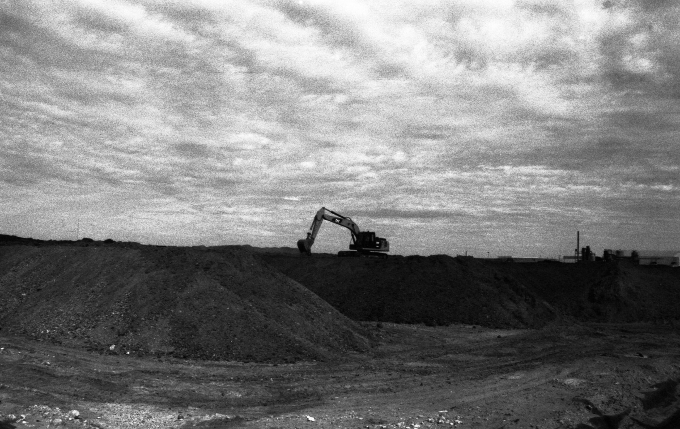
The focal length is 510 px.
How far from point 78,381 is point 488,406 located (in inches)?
397

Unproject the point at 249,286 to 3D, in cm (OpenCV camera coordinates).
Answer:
(-351, 277, 1991)

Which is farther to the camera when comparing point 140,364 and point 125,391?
point 140,364

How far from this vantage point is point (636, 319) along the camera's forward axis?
3191 cm

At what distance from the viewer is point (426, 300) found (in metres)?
28.7

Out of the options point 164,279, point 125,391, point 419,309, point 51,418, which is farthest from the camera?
point 419,309

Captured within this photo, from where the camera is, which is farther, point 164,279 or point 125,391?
point 164,279

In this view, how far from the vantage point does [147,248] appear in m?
22.9

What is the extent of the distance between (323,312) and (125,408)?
33.7 feet

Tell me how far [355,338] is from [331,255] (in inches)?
1098

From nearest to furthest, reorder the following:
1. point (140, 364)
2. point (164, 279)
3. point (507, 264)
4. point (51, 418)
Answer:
point (51, 418)
point (140, 364)
point (164, 279)
point (507, 264)

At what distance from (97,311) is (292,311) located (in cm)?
698

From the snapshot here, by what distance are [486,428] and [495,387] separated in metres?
3.58

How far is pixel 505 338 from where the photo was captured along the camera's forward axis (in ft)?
75.6

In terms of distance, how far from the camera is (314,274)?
36406mm

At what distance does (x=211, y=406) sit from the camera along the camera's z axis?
11375 mm

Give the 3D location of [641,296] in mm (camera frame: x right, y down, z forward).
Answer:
(20131, 5456, 34375)

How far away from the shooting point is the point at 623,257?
48688 mm

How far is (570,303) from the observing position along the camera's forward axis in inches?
1359

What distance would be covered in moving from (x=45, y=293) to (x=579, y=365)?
20887mm

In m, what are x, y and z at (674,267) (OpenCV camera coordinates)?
(26.53, 4.20, 40.81)

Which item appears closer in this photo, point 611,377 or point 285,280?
point 611,377

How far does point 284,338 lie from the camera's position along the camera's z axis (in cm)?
1731
